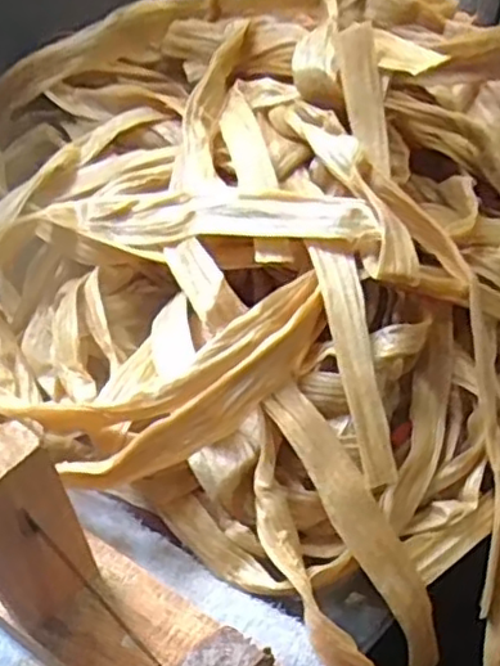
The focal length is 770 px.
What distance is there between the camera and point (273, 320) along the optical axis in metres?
0.371

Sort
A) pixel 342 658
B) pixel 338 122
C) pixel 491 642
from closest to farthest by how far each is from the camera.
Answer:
pixel 342 658 < pixel 491 642 < pixel 338 122

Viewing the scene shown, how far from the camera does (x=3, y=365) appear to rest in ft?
1.410

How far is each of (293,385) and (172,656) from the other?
5.56 inches

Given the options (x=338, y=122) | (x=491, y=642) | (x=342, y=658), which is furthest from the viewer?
(x=338, y=122)

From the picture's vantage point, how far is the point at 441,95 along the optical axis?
1.609 feet

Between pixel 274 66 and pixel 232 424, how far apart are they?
0.261m

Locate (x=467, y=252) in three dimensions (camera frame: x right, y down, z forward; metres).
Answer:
(0.123, -0.043, 0.449)

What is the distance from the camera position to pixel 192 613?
1.092 feet

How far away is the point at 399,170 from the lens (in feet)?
1.471

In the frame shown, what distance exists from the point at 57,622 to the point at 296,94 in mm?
320

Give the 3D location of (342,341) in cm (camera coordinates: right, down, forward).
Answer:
(4.4, 0.5, 37.2)

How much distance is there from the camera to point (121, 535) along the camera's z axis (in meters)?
0.384

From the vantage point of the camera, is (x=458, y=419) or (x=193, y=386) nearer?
(x=193, y=386)

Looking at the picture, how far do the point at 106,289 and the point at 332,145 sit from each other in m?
0.144

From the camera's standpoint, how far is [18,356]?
444mm

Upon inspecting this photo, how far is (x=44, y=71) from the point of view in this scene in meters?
0.563

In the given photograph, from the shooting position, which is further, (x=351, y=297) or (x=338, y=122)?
(x=338, y=122)

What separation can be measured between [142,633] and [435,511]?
0.527 feet

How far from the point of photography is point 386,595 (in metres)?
0.355

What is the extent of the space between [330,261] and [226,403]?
9.0 centimetres

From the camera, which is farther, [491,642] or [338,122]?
[338,122]

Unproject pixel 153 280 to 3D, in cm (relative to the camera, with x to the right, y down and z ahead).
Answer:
(-5.8, -2.9, 47.2)
